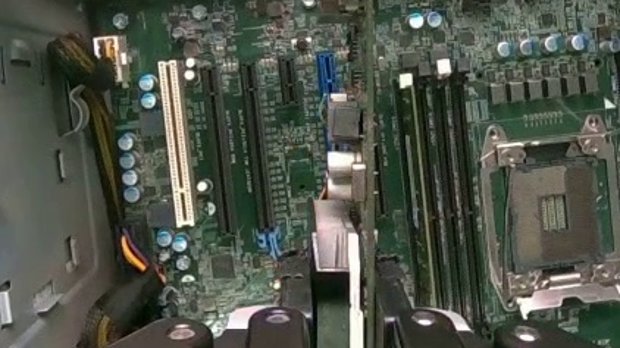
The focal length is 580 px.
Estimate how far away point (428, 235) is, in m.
0.309
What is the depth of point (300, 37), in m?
0.310
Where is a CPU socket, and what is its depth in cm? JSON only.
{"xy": [551, 210], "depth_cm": 31.5}
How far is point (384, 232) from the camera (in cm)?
31.2
